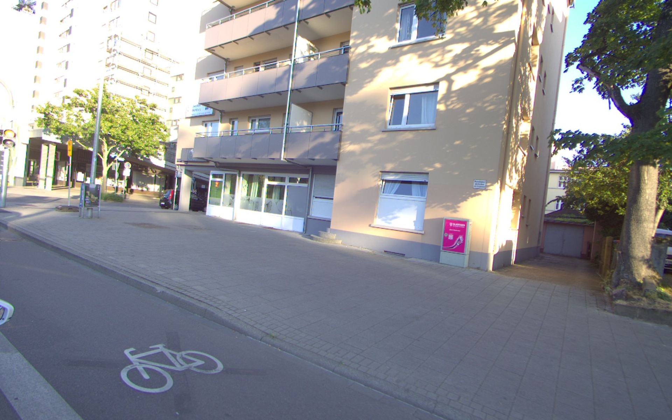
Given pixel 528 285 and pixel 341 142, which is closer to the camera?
pixel 528 285

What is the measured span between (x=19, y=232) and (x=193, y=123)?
13.8 metres

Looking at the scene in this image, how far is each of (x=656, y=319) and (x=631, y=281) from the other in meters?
1.58

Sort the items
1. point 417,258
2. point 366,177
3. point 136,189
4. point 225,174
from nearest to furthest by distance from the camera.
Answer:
point 417,258 < point 366,177 < point 225,174 < point 136,189

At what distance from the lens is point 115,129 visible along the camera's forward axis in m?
31.3

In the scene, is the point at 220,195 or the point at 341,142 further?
the point at 220,195

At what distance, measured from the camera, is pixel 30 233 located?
8.58 metres

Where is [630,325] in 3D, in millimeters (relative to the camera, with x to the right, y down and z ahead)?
(4960, 1724, 5848)

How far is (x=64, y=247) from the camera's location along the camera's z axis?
23.9ft

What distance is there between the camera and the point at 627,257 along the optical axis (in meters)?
7.51

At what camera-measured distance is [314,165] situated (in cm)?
1533

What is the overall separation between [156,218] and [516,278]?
14.7m

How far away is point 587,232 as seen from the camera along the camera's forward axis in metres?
24.4

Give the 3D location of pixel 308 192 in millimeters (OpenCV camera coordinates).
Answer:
(-1285, -1154, 15374)

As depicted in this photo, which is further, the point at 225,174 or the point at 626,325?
the point at 225,174

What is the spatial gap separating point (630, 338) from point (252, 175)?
1635 cm

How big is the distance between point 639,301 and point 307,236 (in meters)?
10.8

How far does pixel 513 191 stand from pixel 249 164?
12439mm

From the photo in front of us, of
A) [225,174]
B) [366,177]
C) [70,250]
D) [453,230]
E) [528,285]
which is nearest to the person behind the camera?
[70,250]

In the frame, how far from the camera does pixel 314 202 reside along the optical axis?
15.5 m

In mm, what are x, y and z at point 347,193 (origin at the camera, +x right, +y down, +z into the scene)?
(377, -920, 12571)

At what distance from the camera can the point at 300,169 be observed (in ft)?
52.2

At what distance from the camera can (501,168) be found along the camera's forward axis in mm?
9868
